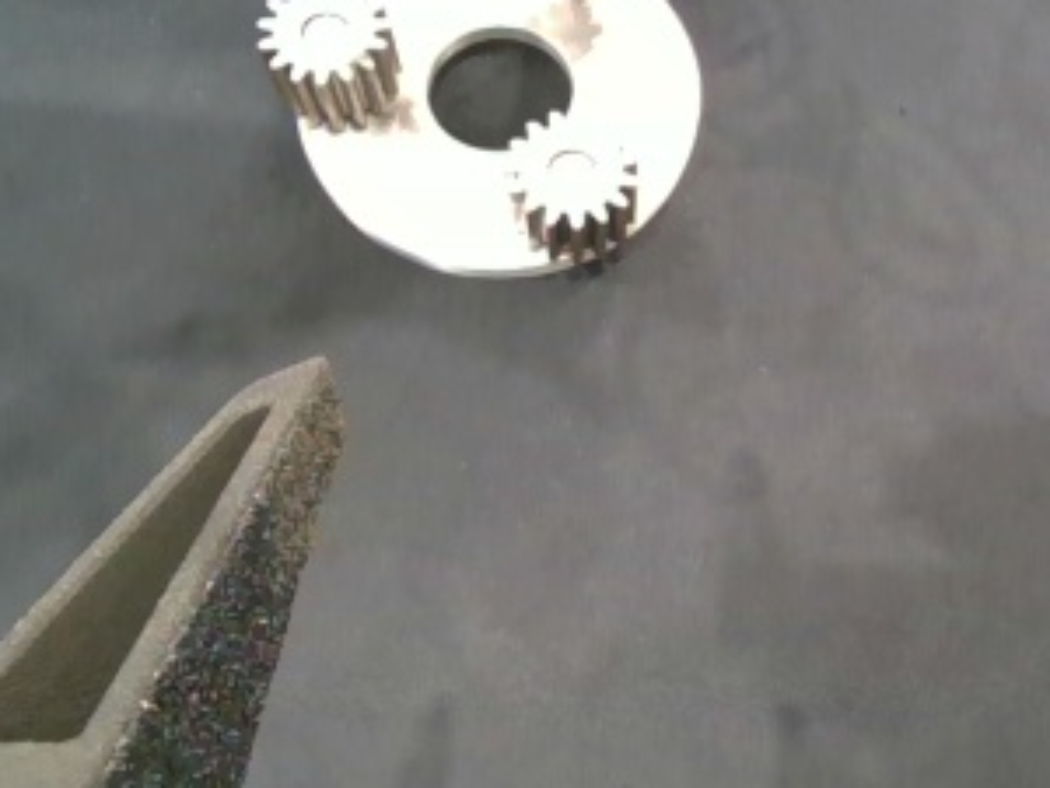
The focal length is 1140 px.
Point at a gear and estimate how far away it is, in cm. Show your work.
Pixel: (327, 29)
Edges: (282, 93), (383, 12)
Size in the image = sqrt((383 - 282)^2 + (93 - 12)^2) = 129 px
Real size ≈ 4.2 cm
Distance from the camera = focal length * real size / size in the image = 1140 * 4.2 / 129 = 37.1 cm
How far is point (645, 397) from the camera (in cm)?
36.9
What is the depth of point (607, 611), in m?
0.348
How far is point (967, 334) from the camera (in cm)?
38.3
